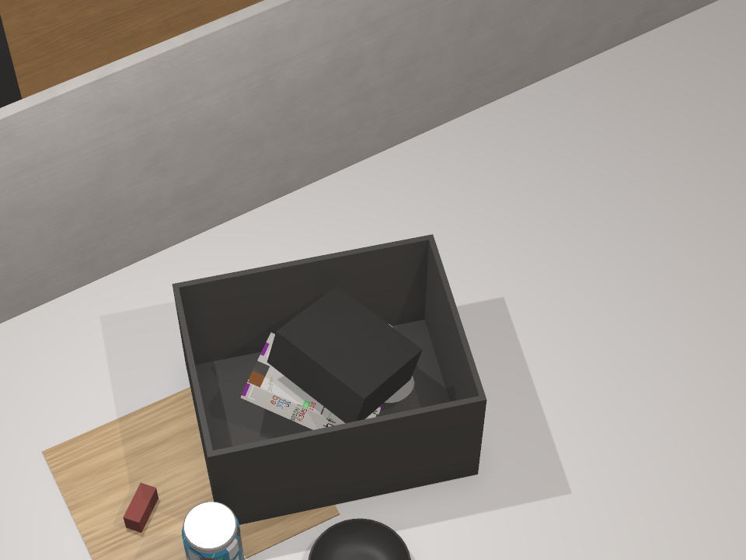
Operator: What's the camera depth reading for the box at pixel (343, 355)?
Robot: approx. 2.36 m
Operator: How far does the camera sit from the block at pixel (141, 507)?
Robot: approx. 2.41 m
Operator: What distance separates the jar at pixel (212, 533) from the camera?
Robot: approx. 2.26 m
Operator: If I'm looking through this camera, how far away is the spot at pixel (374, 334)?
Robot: approx. 2.40 m
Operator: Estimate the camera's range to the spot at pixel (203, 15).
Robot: approx. 4.34 m
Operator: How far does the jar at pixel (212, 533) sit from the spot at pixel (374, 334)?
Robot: approx. 0.38 m
